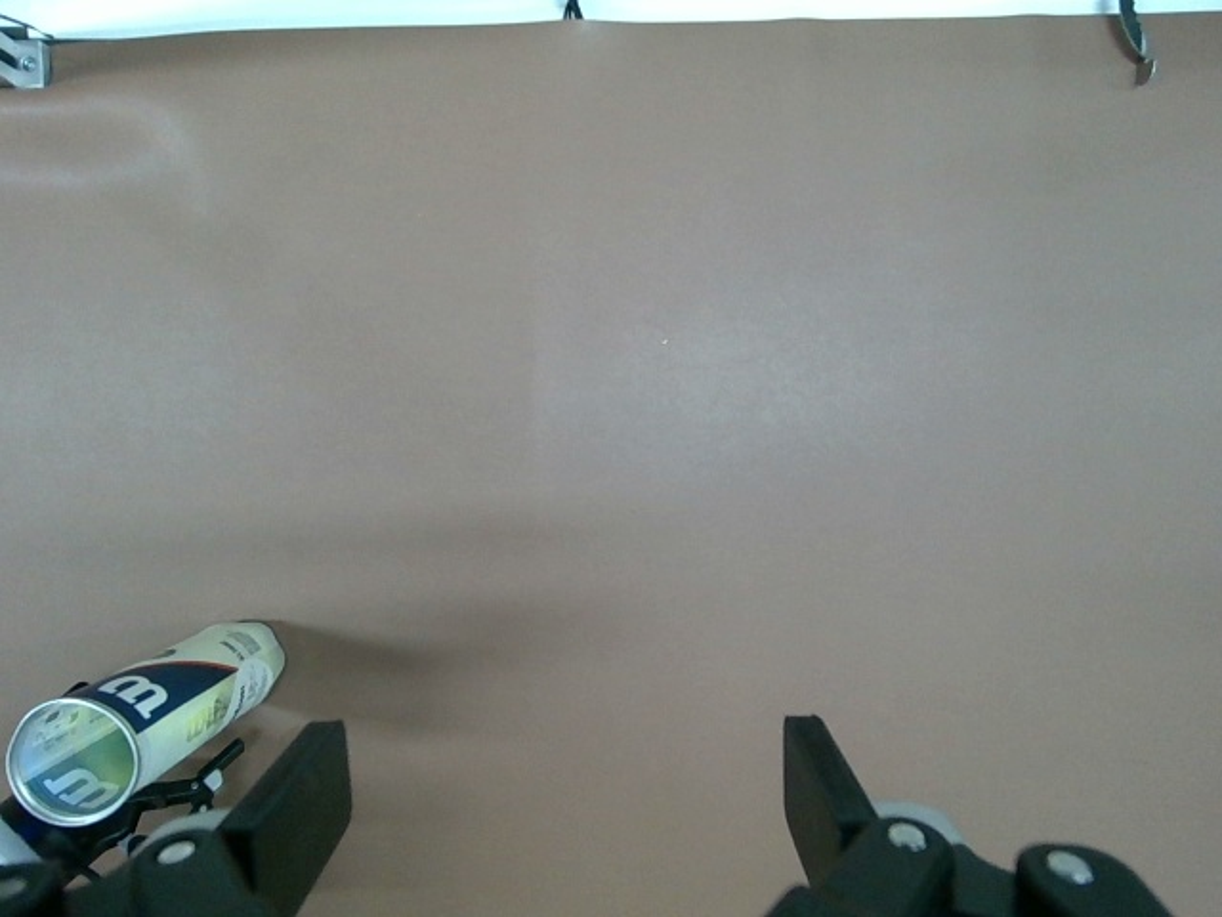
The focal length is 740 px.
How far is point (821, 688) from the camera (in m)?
0.632
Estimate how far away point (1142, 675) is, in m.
0.630
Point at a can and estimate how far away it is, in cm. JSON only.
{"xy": [104, 740], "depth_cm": 46.3}
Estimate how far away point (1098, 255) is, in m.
0.618
